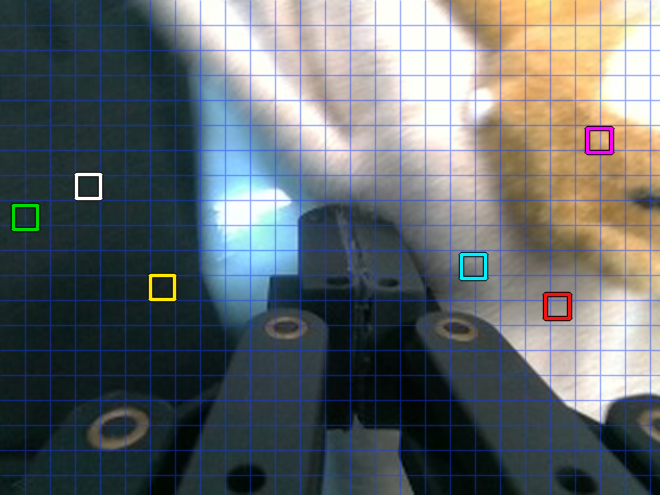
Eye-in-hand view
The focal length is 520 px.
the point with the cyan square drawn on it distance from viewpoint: 7.5cm
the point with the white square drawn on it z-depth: 9.6cm
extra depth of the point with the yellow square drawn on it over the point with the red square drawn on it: 2.2cm
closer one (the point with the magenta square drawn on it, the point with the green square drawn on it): the point with the magenta square drawn on it
